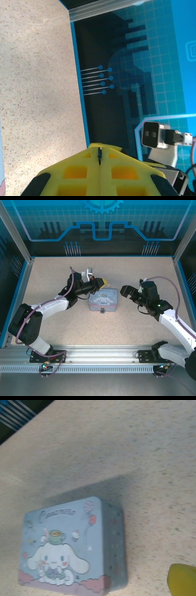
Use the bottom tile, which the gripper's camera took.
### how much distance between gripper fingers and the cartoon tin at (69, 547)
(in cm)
15.4 cm.

